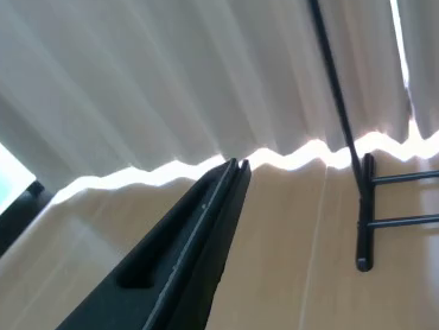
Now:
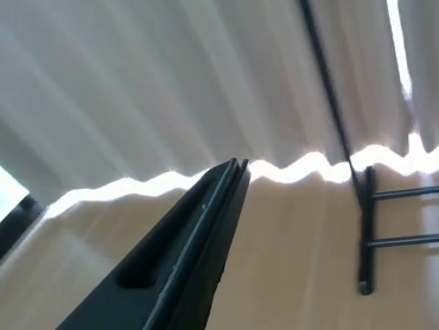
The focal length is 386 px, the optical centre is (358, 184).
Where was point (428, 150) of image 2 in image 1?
[426, 136]
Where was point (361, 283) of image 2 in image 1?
[359, 259]
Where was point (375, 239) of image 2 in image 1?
[374, 219]
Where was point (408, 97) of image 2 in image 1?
[406, 87]
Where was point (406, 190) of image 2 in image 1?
[404, 175]
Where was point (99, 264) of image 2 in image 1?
[104, 251]
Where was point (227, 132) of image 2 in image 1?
[231, 120]
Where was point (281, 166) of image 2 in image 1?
[284, 153]
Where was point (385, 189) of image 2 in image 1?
[384, 174]
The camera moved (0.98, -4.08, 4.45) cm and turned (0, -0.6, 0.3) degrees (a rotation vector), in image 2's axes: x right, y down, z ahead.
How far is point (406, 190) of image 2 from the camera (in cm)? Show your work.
In image 1: (404, 175)
Lens distortion: small
With the camera's turn undone = (404, 175) rotated by (0, 0.6, -0.3) degrees = (408, 175)
Parallax in y = 175 − 190 = -15 px
Pixels from centre = 175 − 184 = -9 px
Depth = (focal length × move down − pixels from centre × move ahead) ÷ parallax = (386 × (-4.08) − (-9) × 4.45) ÷ (-15) = (-1574.88 − (-40.05)) ÷ (-15) = -1534.83 ÷ (-15) = 102.3 cm
